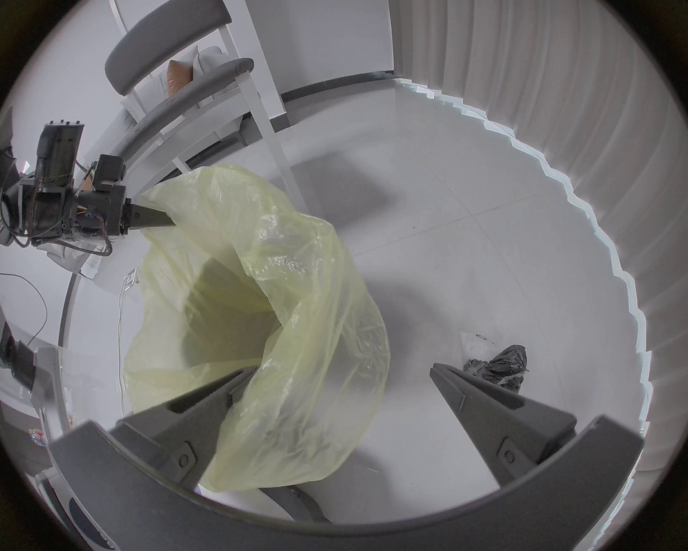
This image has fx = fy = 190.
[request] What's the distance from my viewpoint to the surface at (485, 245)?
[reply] 43.6cm
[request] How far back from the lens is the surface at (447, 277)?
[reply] 42.0cm
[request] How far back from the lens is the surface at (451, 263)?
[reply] 43.2cm
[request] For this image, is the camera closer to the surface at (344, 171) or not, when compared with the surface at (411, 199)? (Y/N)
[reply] N
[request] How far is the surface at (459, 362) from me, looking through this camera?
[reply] 33.8cm
